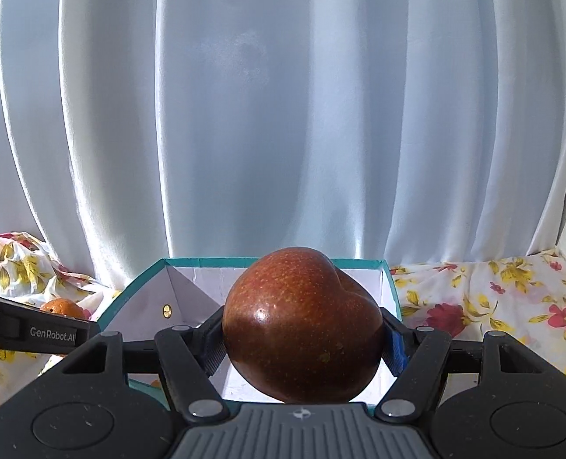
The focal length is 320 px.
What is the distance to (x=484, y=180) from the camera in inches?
17.59

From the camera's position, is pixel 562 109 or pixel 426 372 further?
pixel 562 109

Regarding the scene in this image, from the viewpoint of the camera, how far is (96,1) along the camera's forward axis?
12.72 inches

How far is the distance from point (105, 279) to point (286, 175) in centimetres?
38.6

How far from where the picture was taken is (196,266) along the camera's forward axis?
409 mm

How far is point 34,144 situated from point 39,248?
216mm

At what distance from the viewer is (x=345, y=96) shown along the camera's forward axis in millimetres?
409

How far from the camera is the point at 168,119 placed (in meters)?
0.402

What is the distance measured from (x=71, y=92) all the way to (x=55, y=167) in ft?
0.503

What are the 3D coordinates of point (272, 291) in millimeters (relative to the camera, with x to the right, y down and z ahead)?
(-3, 19, 100)

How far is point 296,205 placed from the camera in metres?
0.488

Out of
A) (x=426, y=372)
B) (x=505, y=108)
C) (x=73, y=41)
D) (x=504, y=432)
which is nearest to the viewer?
(x=504, y=432)

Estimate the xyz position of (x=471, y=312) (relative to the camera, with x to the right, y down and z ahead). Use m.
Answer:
(0.265, 0.118, 0.397)

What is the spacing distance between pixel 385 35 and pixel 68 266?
2.207 feet

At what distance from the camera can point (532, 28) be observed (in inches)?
13.02

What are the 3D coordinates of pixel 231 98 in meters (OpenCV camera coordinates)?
(-0.070, -0.176, 0.412)

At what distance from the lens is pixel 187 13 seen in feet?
1.147

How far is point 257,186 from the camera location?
46.9cm

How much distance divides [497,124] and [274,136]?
0.340 metres

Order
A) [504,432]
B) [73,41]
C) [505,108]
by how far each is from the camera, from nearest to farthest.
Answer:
[504,432]
[73,41]
[505,108]

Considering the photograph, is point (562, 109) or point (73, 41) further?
point (562, 109)

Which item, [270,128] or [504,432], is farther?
[270,128]

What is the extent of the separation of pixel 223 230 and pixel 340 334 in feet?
1.359
